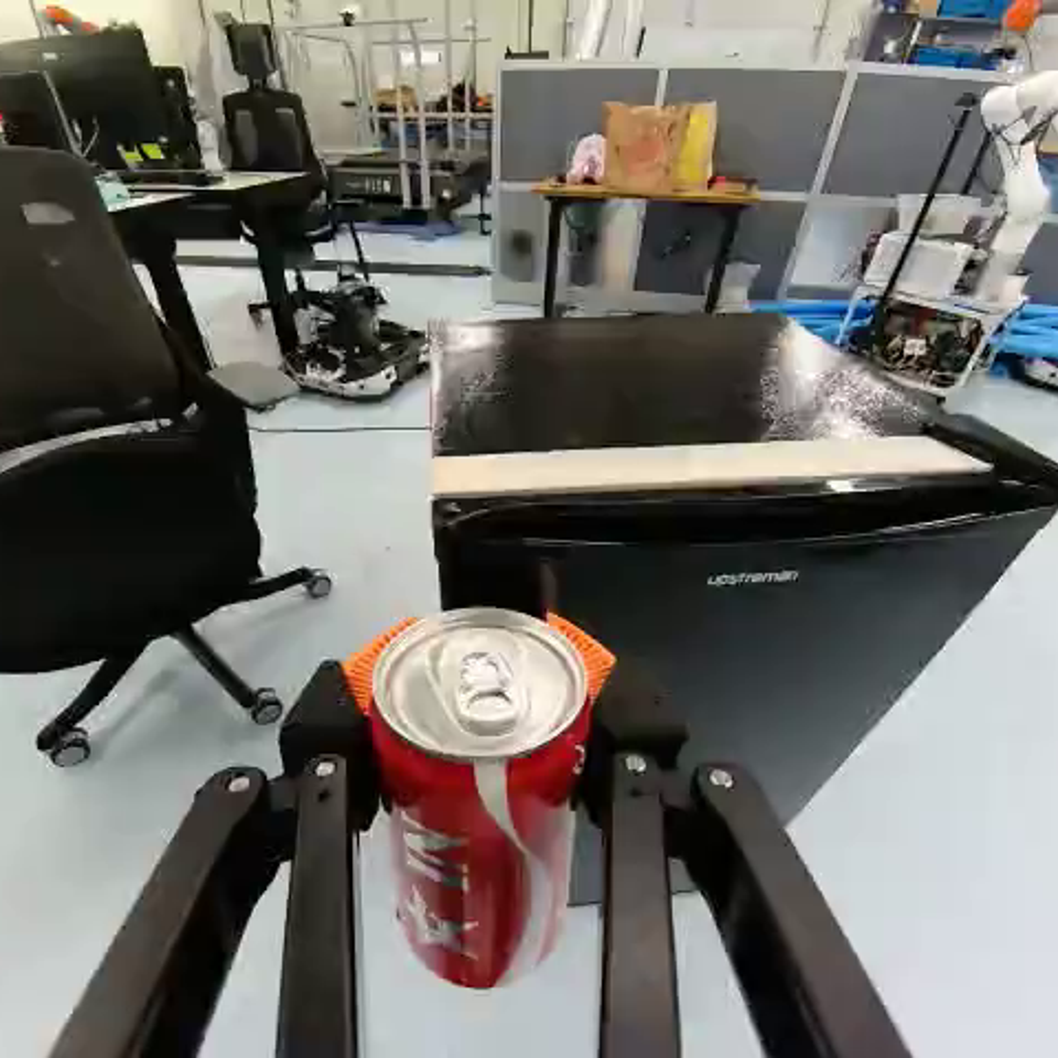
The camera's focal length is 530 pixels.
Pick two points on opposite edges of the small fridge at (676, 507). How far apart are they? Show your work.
Physical size ≈ 51.1 cm
Edges: (434, 376), (936, 649)
Apparent size = sqrt((936 - 434)^2 + (649 - 376)^2) = 571 px
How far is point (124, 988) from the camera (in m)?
0.082
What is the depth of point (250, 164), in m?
2.311
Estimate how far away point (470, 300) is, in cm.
358.3
